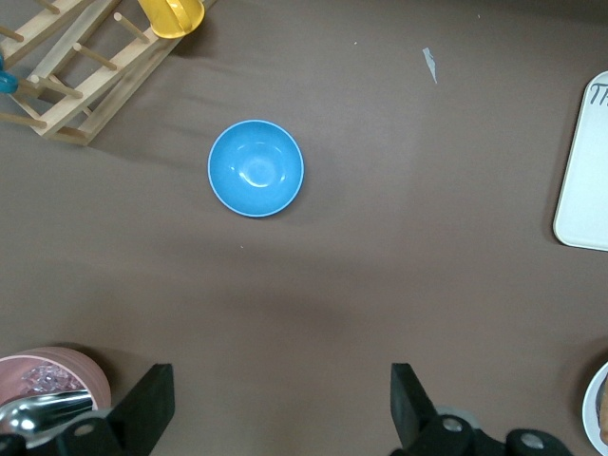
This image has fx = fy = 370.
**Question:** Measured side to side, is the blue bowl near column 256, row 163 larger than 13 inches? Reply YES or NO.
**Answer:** NO

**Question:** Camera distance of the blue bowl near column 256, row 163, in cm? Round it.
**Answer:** Approximately 55 centimetres.

